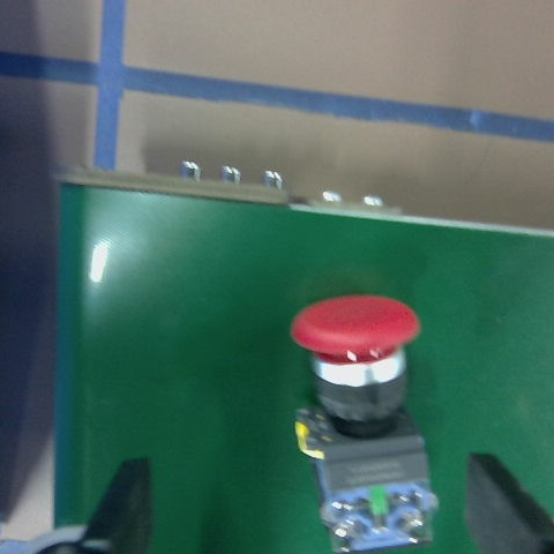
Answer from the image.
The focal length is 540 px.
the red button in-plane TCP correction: 2.2 centimetres right, then 3.9 centimetres up.
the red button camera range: 18.1 centimetres.
